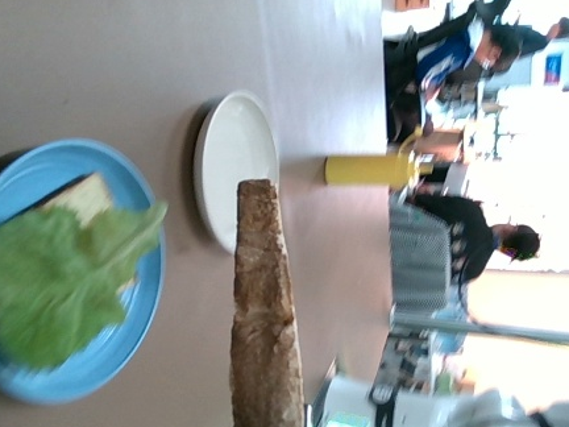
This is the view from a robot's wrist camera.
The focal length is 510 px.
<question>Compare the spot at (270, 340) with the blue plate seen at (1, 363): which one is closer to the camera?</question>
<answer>The spot at (270, 340).</answer>
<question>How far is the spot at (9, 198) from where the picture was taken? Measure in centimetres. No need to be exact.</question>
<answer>36 centimetres.</answer>
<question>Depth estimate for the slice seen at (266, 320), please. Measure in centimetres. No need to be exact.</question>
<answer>13 centimetres.</answer>
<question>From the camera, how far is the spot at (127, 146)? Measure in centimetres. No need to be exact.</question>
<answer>48 centimetres.</answer>
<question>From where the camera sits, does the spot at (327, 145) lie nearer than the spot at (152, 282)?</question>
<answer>Nope.</answer>
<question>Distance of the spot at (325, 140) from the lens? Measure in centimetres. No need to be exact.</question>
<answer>102 centimetres.</answer>
